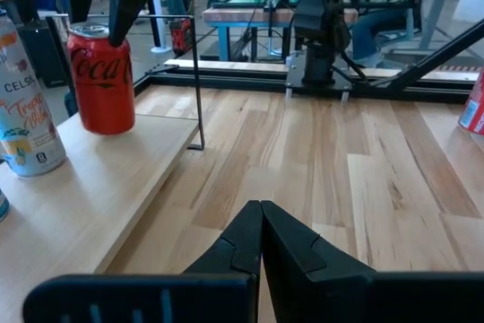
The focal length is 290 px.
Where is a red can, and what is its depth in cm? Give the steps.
Pixel: (100, 62)
Endpoints: (96, 22), (106, 134)
Apparent size = √((106 − 96)² + (134 − 22)²) = 112 px
Real size ≈ 12.3 cm
Depth = focal length × real size / apparent size = 290 × 12.3 / 112 = 31.8 cm
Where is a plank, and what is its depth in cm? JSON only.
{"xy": [81, 205], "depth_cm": 27.6}
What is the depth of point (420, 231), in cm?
29.2
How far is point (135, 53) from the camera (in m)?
3.956
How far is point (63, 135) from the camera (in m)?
0.386
